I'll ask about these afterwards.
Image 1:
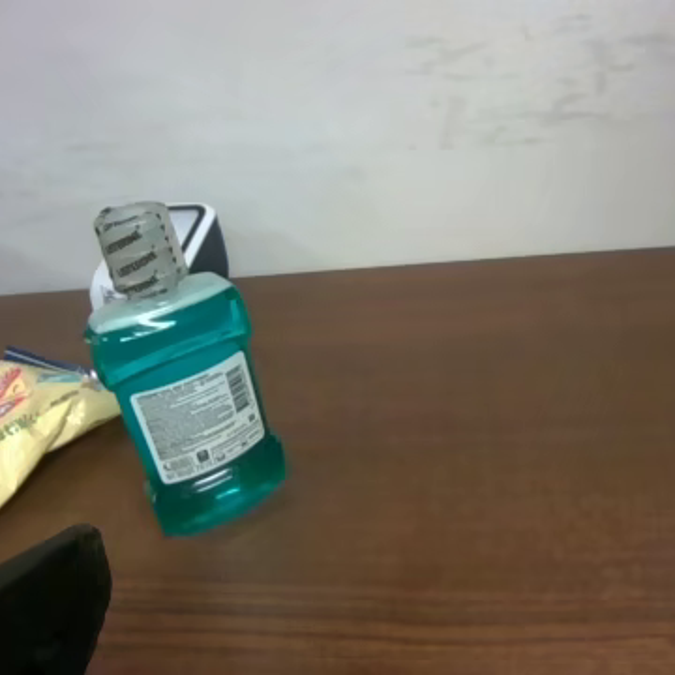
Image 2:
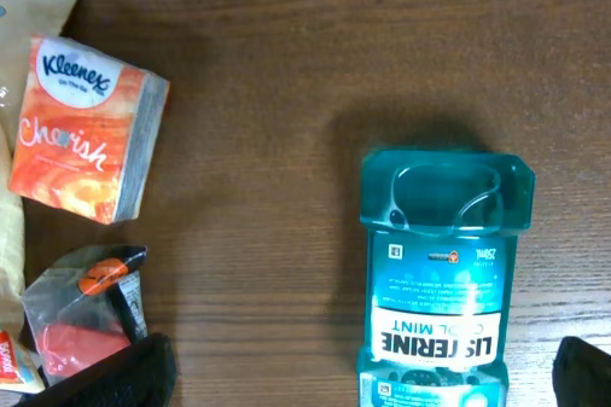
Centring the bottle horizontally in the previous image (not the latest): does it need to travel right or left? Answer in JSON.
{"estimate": "right"}
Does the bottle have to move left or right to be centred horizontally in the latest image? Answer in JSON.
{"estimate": "left"}
